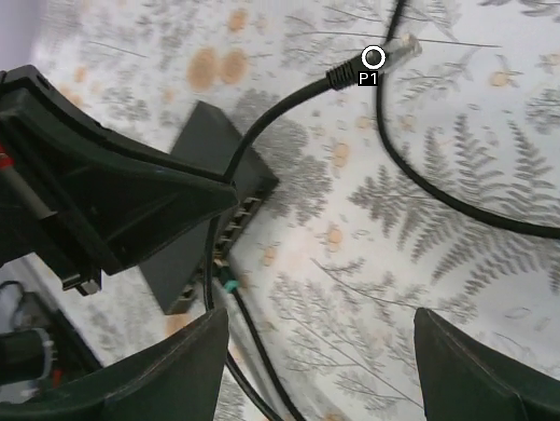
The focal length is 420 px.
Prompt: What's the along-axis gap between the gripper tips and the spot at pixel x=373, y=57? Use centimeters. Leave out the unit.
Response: 10.9

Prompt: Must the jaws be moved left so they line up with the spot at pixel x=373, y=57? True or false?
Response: false

